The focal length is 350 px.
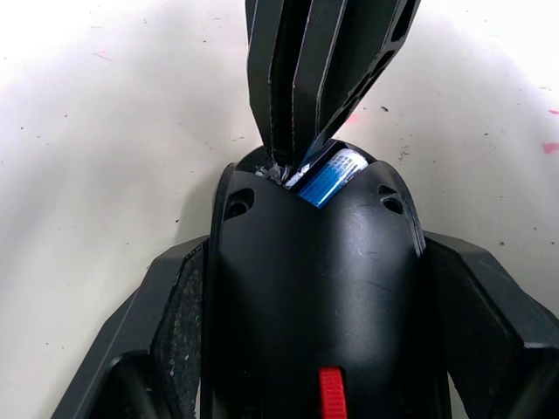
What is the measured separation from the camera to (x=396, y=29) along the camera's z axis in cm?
6.6

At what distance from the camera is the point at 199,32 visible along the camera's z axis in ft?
0.539

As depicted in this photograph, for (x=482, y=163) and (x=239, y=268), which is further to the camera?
(x=482, y=163)

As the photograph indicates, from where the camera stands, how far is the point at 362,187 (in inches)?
3.72

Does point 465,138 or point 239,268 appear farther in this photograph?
point 465,138

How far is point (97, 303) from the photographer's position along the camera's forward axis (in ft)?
0.310

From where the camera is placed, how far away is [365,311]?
0.078m

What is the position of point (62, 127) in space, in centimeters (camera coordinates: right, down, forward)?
(-8.4, -3.3, 13.2)

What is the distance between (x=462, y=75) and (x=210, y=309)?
0.161 m

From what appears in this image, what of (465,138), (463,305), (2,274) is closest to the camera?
(463,305)

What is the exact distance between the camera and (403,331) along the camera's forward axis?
0.078 meters

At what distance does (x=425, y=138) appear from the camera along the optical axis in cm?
13.9

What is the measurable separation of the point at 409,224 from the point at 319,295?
1.28 inches

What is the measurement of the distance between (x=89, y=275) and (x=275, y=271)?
0.057 metres

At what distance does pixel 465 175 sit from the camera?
0.129 meters

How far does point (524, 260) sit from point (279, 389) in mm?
91

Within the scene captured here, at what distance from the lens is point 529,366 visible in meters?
0.055

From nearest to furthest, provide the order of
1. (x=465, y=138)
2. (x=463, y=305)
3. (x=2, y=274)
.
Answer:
(x=463, y=305) → (x=2, y=274) → (x=465, y=138)

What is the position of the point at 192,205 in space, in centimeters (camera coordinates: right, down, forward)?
(-2.9, -0.2, 11.4)

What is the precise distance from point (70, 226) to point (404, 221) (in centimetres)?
10.1

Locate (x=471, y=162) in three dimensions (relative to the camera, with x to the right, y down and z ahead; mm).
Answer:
(74, -19, 133)

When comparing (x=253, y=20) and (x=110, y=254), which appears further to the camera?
(x=110, y=254)
